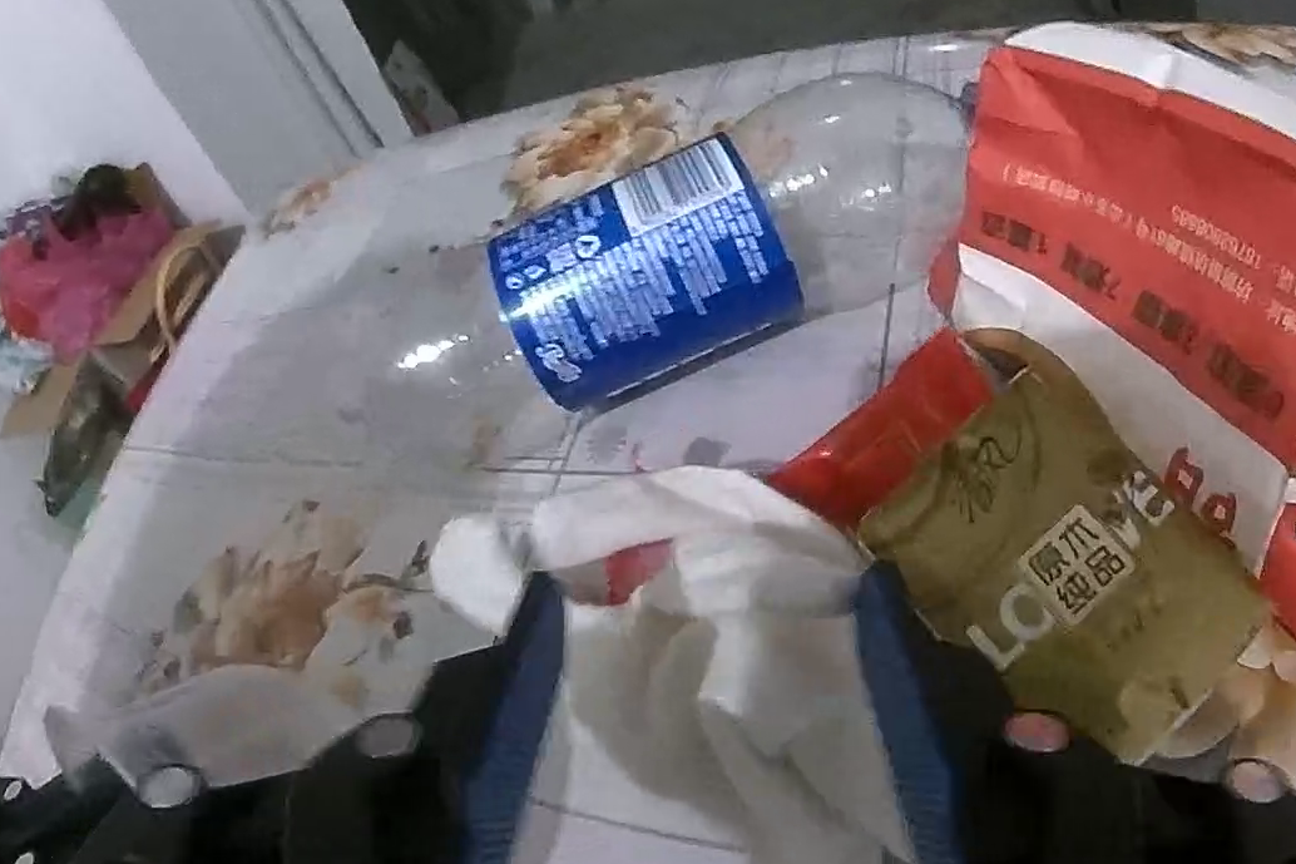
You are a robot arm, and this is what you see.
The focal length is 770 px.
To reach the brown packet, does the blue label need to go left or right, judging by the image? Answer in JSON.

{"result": "right"}

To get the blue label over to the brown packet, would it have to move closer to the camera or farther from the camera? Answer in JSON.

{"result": "closer"}

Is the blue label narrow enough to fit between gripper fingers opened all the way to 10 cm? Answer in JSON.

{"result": true}

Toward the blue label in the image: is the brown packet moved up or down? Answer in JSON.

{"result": "up"}

